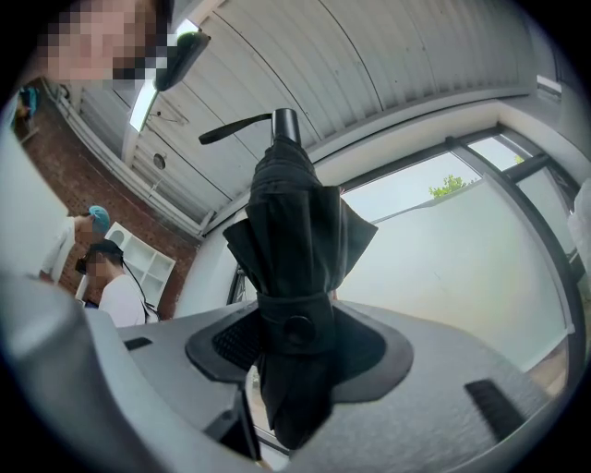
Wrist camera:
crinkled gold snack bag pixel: not in this picture
